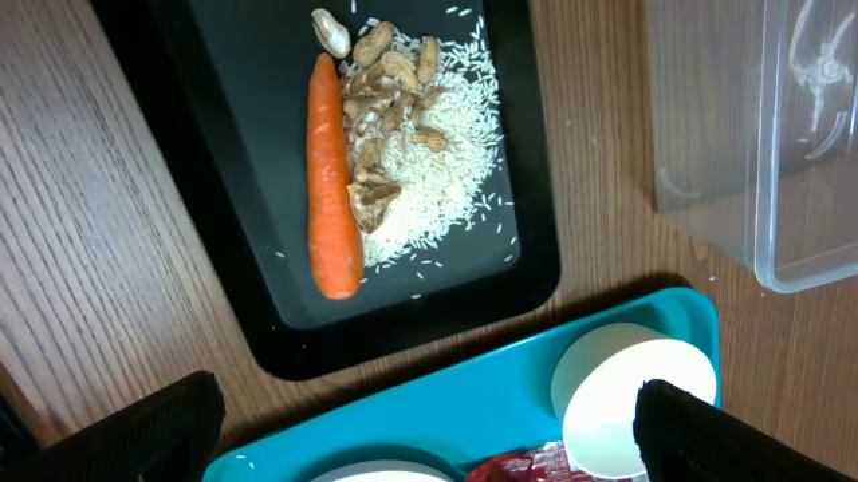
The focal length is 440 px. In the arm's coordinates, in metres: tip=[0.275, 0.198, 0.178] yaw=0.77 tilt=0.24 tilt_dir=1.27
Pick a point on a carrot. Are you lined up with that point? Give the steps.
Carrot: at (333, 181)
Going straight down, the gripper lands at: (367, 208)
Gap right in the picture ≈ -0.019 m
Gap up in the picture ≈ 0.015 m
Picture right, in the arm's axes = (cos(yaw), sin(yaw)) = (cos(0.77), sin(0.77)) = (0.718, 0.696)
Picture up, in the arm's axes = (-sin(yaw), cos(yaw)) = (-0.696, 0.718)
Move = gap right × picture right + gap up × picture up = -0.019 × (0.718, 0.696) + 0.015 × (-0.696, 0.718) = (-0.024, -0.002) m
Goal = tip + move = (0.275, 0.198) + (-0.024, -0.002) = (0.251, 0.196) m
Length of the move = √((-0.024)² + (-0.002)²) = 0.024 m
Lined up (within 0.02 m)? 0.024 ≥ 0.02, so no
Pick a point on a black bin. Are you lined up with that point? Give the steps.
Black bin: at (255, 268)
Going straight down, the gripper lands at: (367, 208)
Gap right in the picture ≈ -0.067 m
Gap up in the picture ≈ -0.041 m
Picture right, in the arm's axes = (cos(yaw), sin(yaw)) = (cos(0.77), sin(0.77)) = (0.718, 0.696)
Picture up, in the arm's axes = (-sin(yaw), cos(yaw)) = (-0.696, 0.718)
Move = gap right × picture right + gap up × picture up = -0.067 × (0.718, 0.696) + (-0.041) × (-0.696, 0.718) = (-0.020, -0.076) m
Goal = tip + move = (0.275, 0.198) + (-0.020, -0.076) = (0.255, 0.122) m
Length of the move = √((-0.020)² + (-0.076)²) = 0.079 m
Lined up (within 0.02 m)? 0.079 ≥ 0.02, so no
